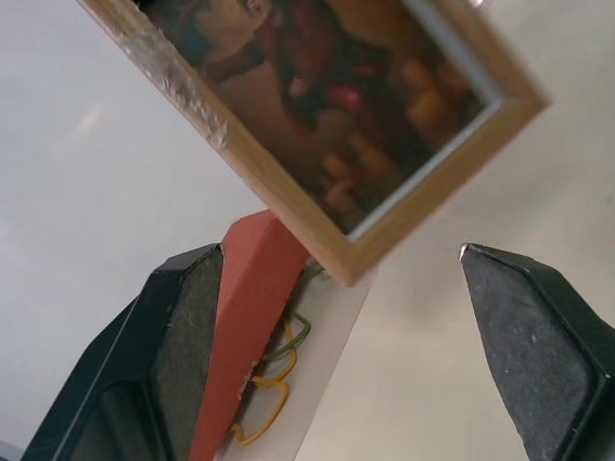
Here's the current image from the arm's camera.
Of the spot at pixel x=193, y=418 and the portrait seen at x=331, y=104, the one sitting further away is the portrait seen at x=331, y=104.
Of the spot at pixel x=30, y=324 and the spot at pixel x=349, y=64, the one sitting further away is the spot at pixel x=30, y=324.
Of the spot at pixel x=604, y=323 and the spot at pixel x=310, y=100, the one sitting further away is the spot at pixel x=310, y=100.
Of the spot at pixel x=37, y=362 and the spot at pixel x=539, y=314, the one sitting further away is the spot at pixel x=37, y=362.
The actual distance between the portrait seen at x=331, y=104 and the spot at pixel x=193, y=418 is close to 142 mm.
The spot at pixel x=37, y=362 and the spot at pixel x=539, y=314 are 717 mm apart.
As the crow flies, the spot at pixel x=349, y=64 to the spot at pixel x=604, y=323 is 149 mm.
